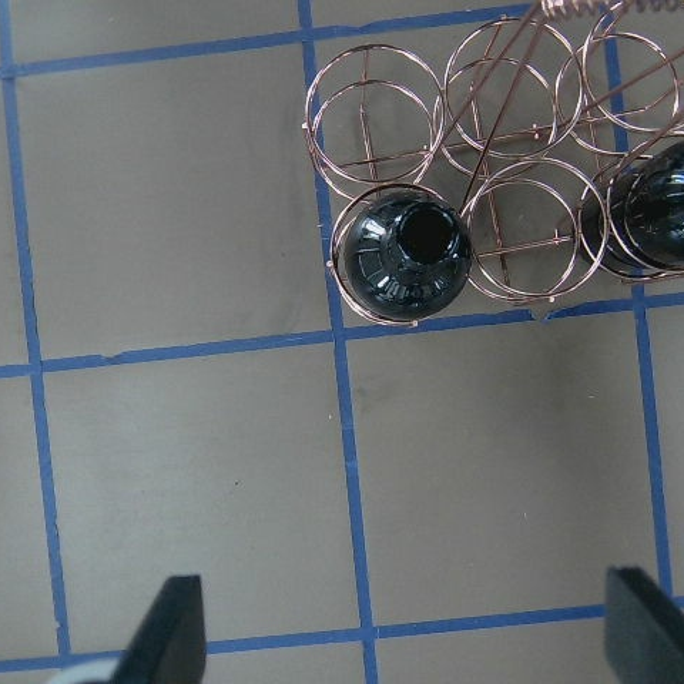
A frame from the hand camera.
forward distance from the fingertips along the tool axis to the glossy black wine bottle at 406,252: 4.6 in
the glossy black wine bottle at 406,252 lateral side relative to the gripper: right
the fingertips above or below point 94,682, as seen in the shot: above
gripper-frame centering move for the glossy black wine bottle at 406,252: right: 0.4 in, then up: 3.3 in
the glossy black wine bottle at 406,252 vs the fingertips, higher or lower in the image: higher
